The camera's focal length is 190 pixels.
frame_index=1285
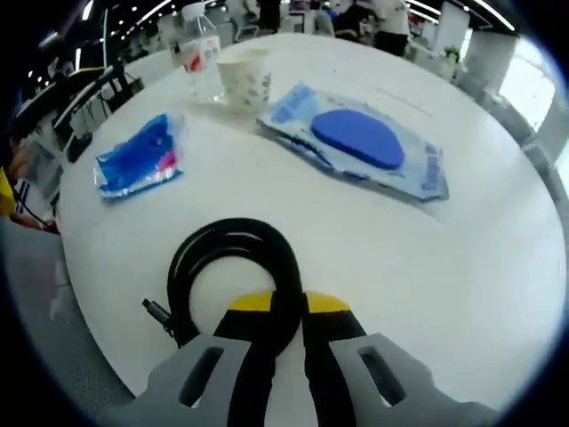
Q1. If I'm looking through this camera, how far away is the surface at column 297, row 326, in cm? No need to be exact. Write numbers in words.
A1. Eleven centimetres.

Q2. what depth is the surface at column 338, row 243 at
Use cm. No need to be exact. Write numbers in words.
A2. Fourteen centimetres.

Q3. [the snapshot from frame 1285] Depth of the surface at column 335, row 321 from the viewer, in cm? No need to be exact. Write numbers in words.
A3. Seven centimetres.

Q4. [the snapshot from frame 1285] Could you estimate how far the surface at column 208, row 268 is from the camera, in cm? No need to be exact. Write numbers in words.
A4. Thirteen centimetres.

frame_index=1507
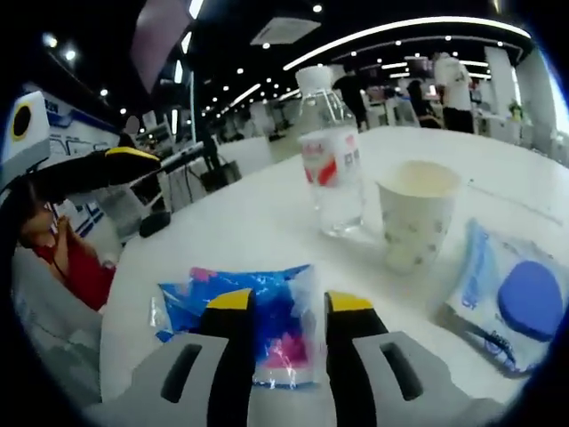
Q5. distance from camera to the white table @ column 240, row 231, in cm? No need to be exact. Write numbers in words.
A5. Twenty-seven centimetres.

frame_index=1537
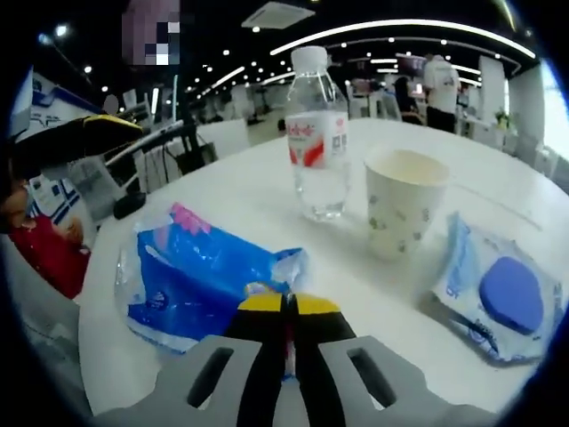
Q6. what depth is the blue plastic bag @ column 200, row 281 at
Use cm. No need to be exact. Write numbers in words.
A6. Ten centimetres.

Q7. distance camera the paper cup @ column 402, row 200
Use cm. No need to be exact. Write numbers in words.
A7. Ten centimetres.

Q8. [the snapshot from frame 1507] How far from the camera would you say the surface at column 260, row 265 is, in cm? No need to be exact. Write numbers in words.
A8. Nineteen centimetres.

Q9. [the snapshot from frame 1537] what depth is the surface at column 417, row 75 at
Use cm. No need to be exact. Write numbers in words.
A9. One hundred eighty centimetres.

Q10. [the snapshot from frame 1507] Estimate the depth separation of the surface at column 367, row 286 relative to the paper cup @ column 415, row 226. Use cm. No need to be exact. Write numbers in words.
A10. Three centimetres.

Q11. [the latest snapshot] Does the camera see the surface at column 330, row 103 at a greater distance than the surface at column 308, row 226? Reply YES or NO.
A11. NO.

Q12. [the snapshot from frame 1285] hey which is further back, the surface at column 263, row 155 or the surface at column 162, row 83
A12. The surface at column 162, row 83.

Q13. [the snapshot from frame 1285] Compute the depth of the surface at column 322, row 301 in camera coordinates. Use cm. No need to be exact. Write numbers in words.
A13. Nine centimetres.

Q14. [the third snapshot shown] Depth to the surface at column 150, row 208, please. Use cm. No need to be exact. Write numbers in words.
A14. Thirty-one centimetres.

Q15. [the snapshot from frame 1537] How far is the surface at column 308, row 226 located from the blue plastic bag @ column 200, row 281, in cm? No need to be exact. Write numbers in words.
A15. Thirteen centimetres.

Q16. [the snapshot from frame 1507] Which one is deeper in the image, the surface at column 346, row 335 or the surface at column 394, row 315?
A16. The surface at column 394, row 315.

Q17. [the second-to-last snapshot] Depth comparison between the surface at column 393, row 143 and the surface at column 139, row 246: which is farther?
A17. The surface at column 393, row 143.

